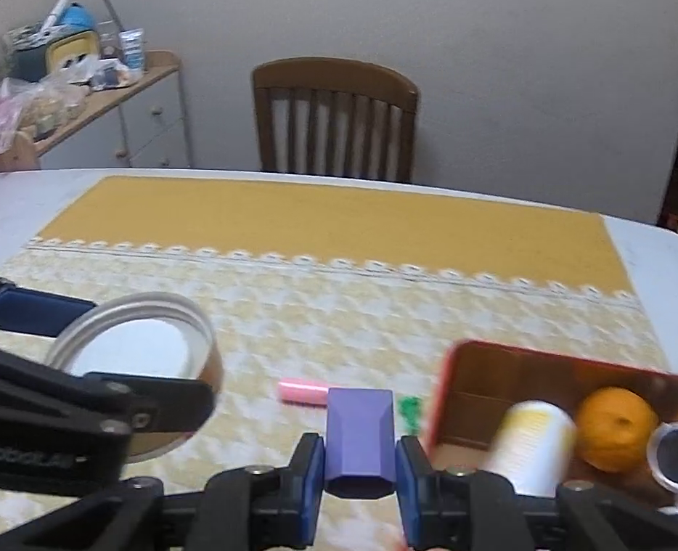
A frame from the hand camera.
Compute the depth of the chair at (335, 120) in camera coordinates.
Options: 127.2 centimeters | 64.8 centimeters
127.2 centimeters
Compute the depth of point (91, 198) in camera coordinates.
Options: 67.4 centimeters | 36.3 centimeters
67.4 centimeters
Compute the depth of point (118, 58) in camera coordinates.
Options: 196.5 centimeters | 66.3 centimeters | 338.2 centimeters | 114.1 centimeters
114.1 centimeters
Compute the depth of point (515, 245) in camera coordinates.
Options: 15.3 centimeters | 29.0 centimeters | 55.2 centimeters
55.2 centimeters
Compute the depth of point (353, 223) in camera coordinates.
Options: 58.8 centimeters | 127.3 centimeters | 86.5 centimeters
58.8 centimeters
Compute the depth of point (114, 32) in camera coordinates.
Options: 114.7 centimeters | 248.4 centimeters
114.7 centimeters
